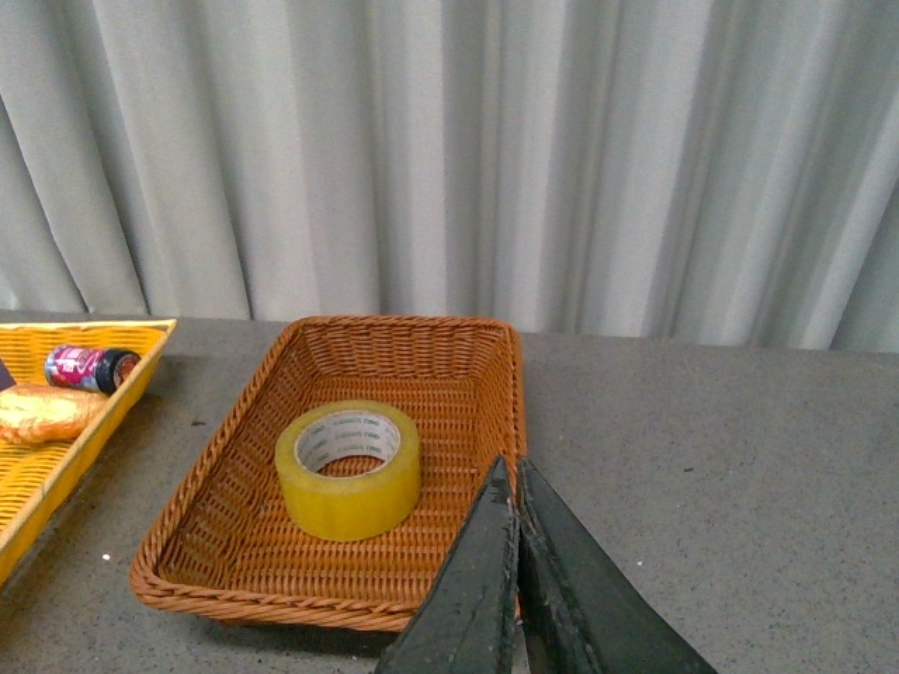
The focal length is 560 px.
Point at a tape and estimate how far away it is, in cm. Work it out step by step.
Position in the image: (360, 506)
Opposite edges: (282, 487), (419, 453)
Apparent size = sqrt((419 - 282)**2 + (487 - 453)**2) = 141 px
True size ~ 10.2 cm
Depth = focal length * true size / apparent size = 560 * 10.2 / 141 = 40.5 cm
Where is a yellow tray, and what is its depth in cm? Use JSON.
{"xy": [51, 476], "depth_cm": 40.5}
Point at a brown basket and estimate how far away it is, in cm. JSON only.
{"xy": [222, 555], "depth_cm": 40.0}
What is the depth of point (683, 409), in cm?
58.1
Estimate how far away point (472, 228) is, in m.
0.69
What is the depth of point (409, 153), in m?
0.63
